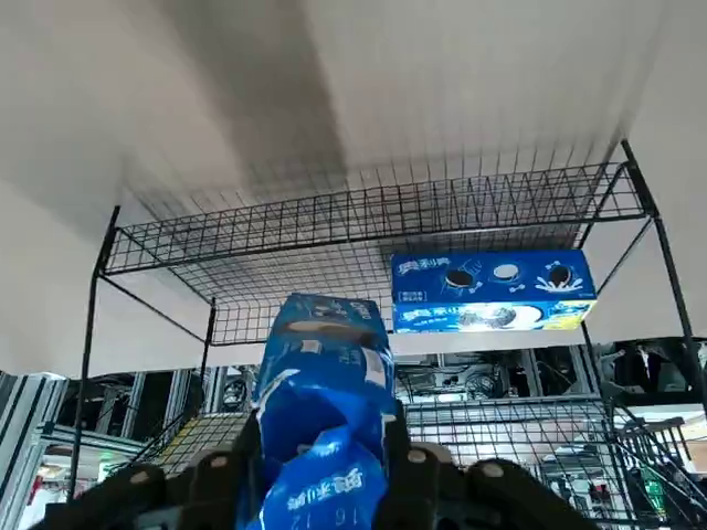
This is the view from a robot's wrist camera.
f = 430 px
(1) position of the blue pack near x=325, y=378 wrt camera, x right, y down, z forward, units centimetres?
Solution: (-1.0, 3.7, 14.1)
